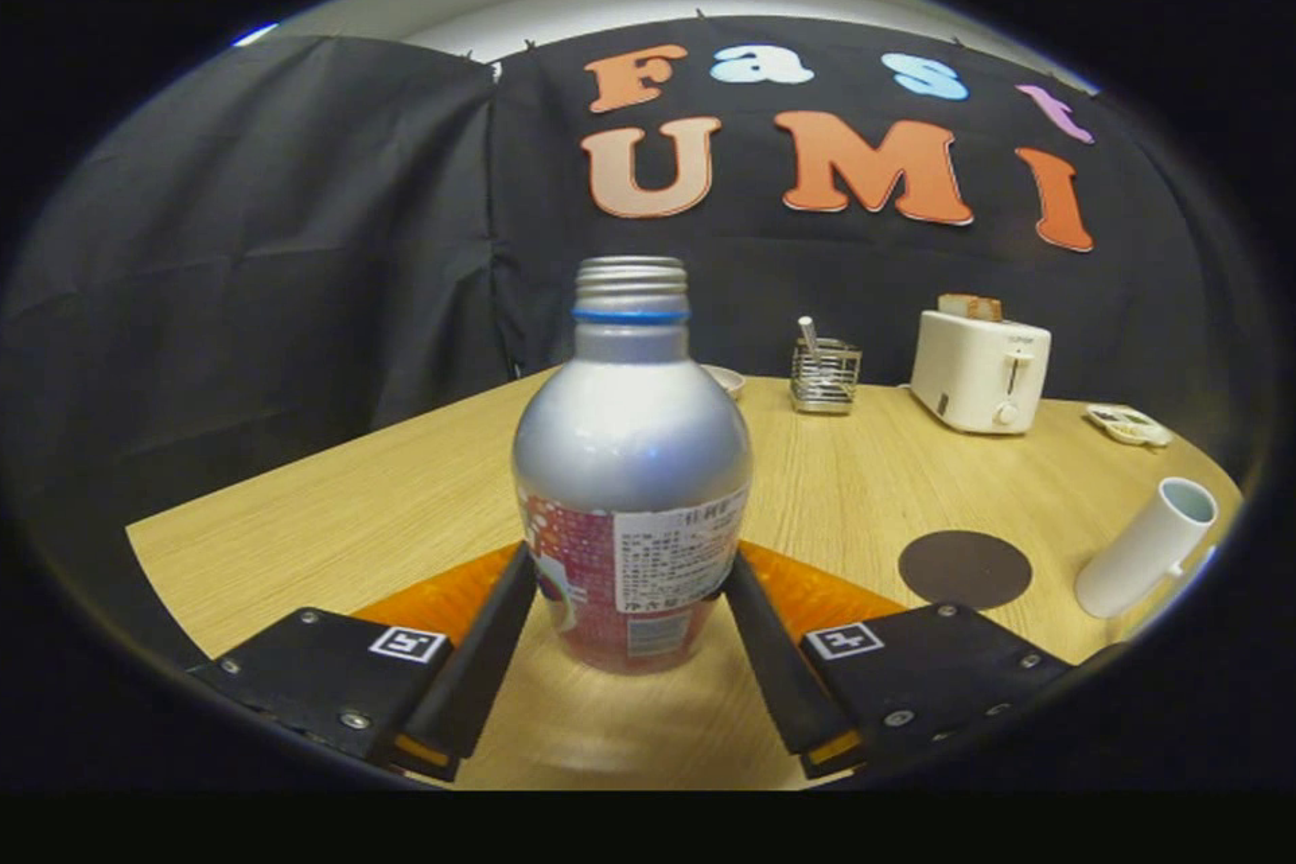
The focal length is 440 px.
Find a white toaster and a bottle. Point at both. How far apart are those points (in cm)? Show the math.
White toaster: at (980, 370), depth ≈ 37.2 cm
Bottle: at (630, 474), depth ≈ 10.2 cm
Gap across the image ≈ 41.5 cm
Depth gap = 37.2 - 10.2 = 27.0 cm
Total distance = √(gap across the image² + depth gap²) = √(41.5² + 27.0²) = 49.5 cm
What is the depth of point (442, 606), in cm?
10.1
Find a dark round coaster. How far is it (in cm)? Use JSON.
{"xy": [965, 569], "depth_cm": 18.5}
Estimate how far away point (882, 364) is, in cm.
70.6
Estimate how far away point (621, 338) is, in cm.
10.9
